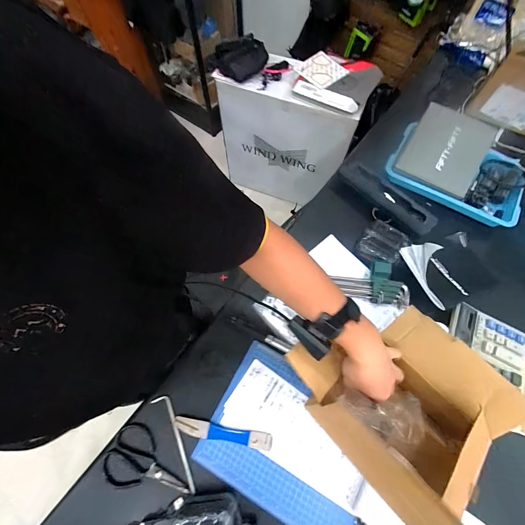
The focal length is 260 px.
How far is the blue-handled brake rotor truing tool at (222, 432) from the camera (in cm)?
46.2
